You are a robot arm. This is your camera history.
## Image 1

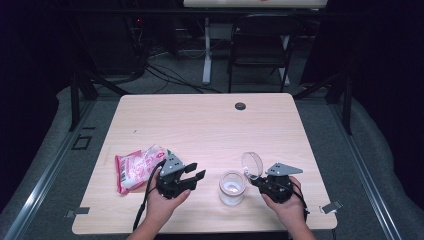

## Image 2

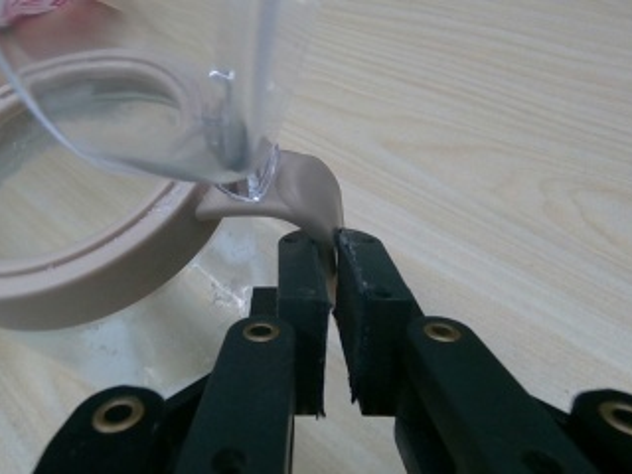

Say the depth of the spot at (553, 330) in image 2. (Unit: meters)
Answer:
0.161 m
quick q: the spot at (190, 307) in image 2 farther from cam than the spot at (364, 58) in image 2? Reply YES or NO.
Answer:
NO
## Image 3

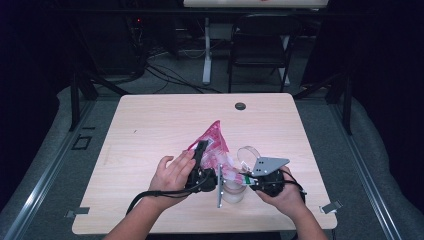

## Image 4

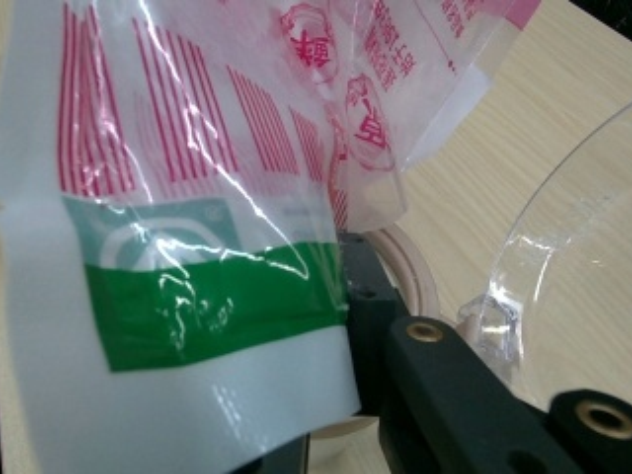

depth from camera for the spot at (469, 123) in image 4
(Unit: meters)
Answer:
0.344 m
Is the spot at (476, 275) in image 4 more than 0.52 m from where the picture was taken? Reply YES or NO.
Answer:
NO
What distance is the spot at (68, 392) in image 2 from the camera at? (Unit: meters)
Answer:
0.157 m
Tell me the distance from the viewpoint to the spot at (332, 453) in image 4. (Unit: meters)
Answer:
0.191 m
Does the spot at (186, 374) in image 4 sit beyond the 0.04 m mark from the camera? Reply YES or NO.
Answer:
YES
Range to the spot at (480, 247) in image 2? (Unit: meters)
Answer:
0.183 m
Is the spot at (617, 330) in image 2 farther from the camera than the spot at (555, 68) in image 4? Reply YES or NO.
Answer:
NO
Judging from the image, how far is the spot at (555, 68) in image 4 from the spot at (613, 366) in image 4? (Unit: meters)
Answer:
0.293 m
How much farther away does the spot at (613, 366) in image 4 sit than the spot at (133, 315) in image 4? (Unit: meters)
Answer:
0.176 m
